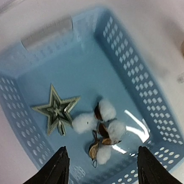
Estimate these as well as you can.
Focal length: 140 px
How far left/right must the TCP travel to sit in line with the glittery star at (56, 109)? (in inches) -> left: 3 inches
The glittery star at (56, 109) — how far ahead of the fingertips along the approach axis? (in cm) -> 13 centimeters
